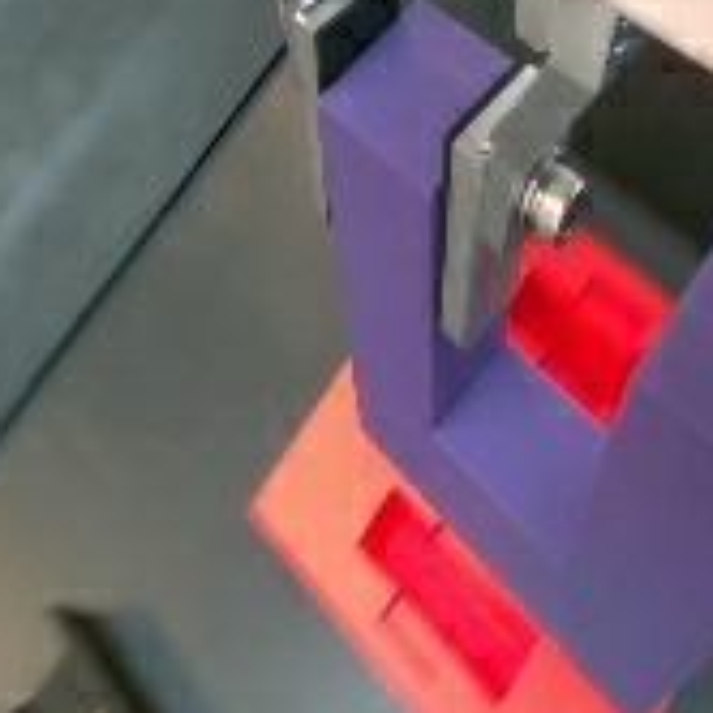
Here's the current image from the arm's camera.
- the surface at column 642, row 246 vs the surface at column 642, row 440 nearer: the surface at column 642, row 440
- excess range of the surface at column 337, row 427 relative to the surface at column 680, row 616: 29.0 cm
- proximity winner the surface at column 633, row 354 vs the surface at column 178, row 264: the surface at column 633, row 354
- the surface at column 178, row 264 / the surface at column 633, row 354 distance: 34.5 cm
